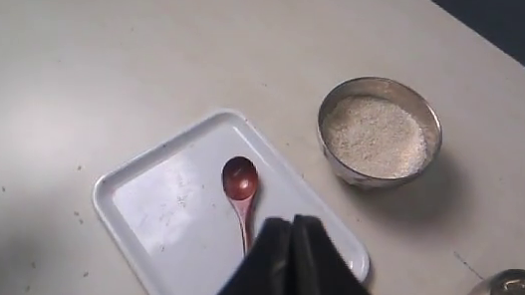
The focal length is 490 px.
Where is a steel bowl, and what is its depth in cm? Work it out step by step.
Location: (394, 92)
Endpoints: (318, 132), (441, 132)
Span in pixels = 441 − 318 = 123 px
Real span ≈ 13.7 cm
Depth = focal length × real span ÷ span in pixels = 490 × 13.7 ÷ 123 = 54.6 cm
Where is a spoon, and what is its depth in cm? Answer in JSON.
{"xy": [240, 178], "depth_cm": 54.7}
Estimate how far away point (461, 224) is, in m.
0.553
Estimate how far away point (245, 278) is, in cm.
8.7
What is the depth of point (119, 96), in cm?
61.6
